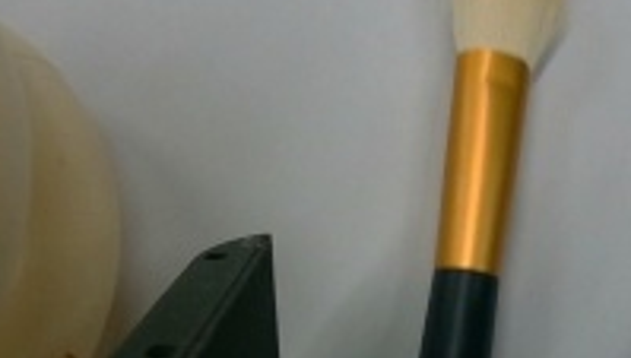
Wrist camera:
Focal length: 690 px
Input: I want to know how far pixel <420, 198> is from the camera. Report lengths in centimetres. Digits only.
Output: 14.1
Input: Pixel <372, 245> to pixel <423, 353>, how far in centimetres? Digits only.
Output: 2.5
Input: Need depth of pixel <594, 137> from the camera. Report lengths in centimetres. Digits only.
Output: 14.0
